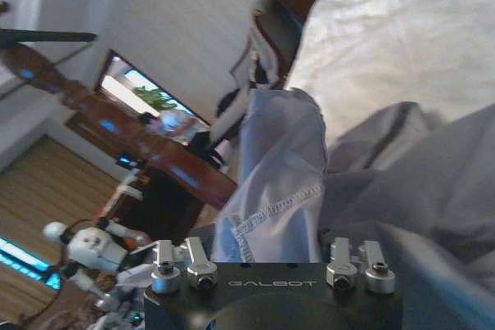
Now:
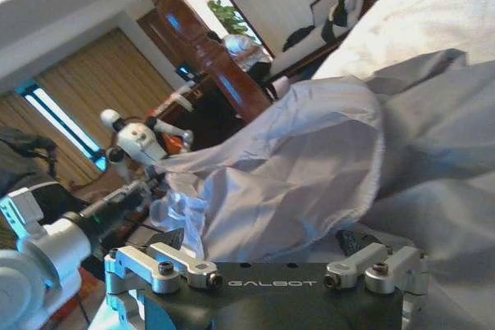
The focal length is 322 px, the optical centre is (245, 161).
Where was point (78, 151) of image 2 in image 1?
[22, 275]
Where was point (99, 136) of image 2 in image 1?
[45, 252]
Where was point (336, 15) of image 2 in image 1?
[257, 76]
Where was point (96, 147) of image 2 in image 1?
[45, 265]
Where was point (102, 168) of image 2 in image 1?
[56, 287]
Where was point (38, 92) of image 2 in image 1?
out of view
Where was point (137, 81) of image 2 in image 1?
[76, 182]
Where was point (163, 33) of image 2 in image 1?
[94, 129]
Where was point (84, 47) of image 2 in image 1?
[11, 162]
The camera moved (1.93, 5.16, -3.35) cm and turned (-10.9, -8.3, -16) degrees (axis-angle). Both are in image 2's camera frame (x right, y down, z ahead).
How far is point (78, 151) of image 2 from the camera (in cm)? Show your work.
Match in image 1: (22, 275)
Lens distortion: small
Without the rotation = (22, 275) rotated by (10.9, 8.3, 16) degrees = (78, 152)
Shift in y = 152 − 151 = 1 px, too small to triangulate
Estimated depth ≈ 463.7 cm
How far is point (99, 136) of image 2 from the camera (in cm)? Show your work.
Match in image 1: (45, 252)
Lens distortion: small
Without the rotation = (45, 252) rotated by (10.9, 8.3, 16) degrees = (100, 138)
Shift in y = 138 − 136 = 2 px, too small to triangulate
Estimated depth ≈ 480.8 cm
